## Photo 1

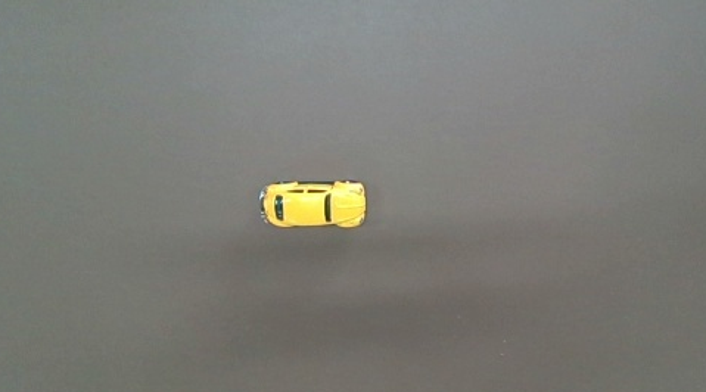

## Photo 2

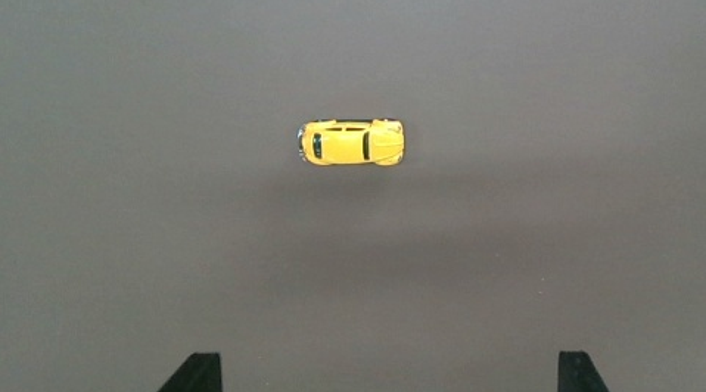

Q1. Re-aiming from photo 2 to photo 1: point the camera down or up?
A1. up

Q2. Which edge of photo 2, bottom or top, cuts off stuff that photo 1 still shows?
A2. top

